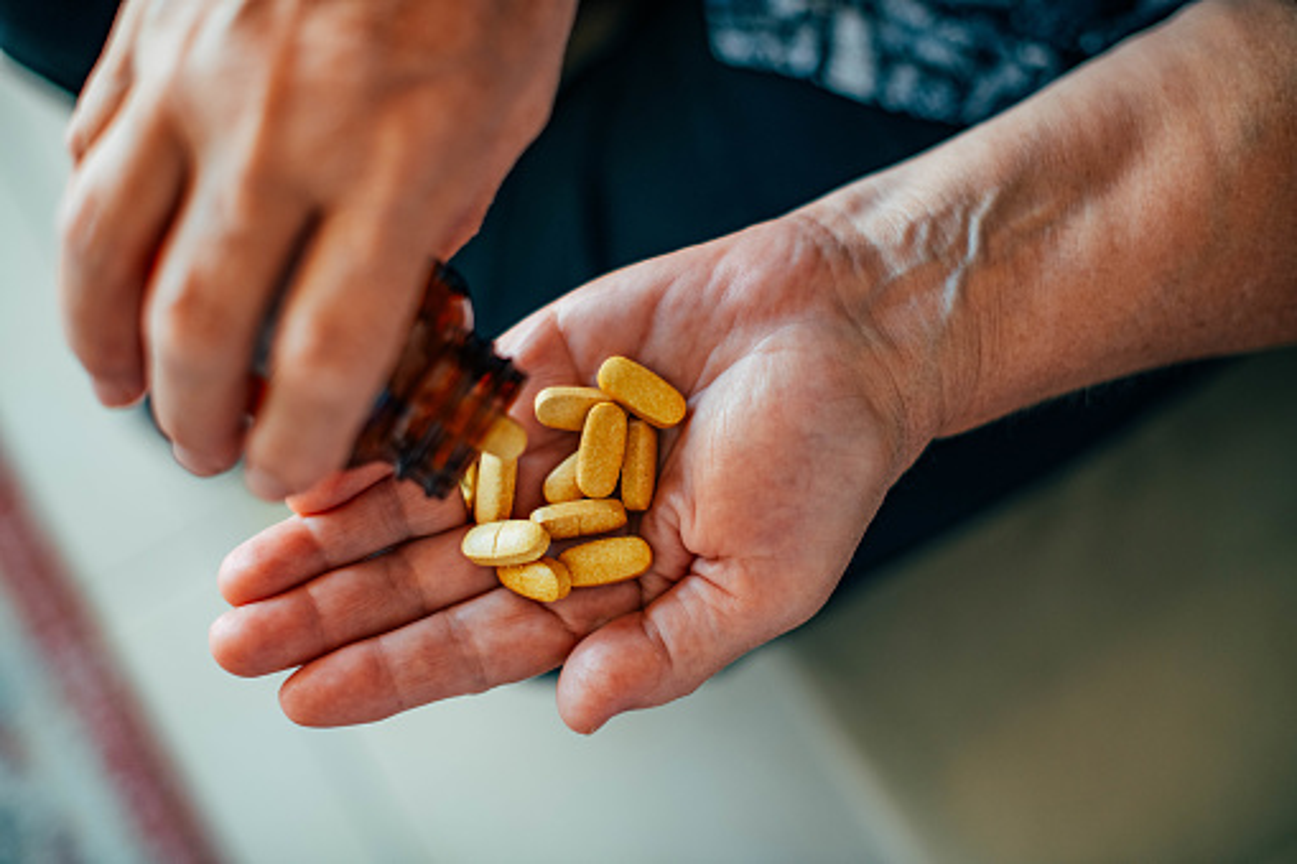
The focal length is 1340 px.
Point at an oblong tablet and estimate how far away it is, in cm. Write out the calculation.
Pixel: (582, 518)
Opposite edges: (533, 521), (625, 513)
Span in the image = sqrt((625 - 533)^2 + (521 - 513)^2) = 92 px
Physical span: about 2.2 cm
Depth = focal length * physical span / span in the image = 1340 * 2.2 / 92 = 32.0 cm
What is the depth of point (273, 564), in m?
0.311
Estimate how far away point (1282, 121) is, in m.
0.327
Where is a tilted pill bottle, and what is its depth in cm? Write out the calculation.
Pixel: (431, 393)
Opposite edges: (250, 414), (523, 381)
Span in the image = sqrt((523 - 250)^2 + (414 - 381)^2) = 275 px
Physical span: about 5.4 cm
Depth = focal length * physical span / span in the image = 1340 * 5.4 / 275 = 26.3 cm
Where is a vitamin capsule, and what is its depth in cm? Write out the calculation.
Pixel: (602, 449)
Opposite edges: (592, 495), (610, 403)
Span in the image = sqrt((610 - 592)^2 + (495 - 403)^2) = 94 px
Physical span: about 2.2 cm
Depth = focal length * physical span / span in the image = 1340 * 2.2 / 94 = 31.4 cm
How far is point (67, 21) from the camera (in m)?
0.353
